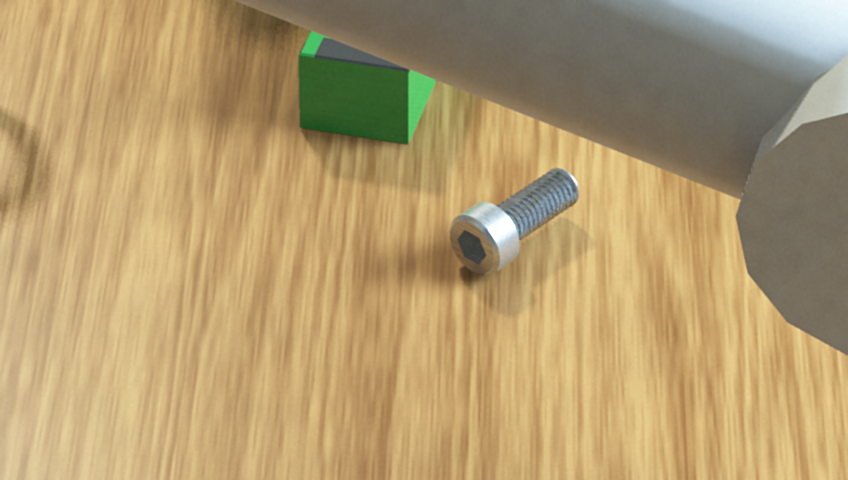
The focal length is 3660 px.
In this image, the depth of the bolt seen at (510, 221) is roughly 1.33 metres.
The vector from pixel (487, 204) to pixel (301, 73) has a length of 0.11 metres.
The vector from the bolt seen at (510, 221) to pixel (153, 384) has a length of 0.15 metres.
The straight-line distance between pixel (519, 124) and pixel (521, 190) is 0.07 metres.
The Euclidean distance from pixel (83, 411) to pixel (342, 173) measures 0.17 metres.
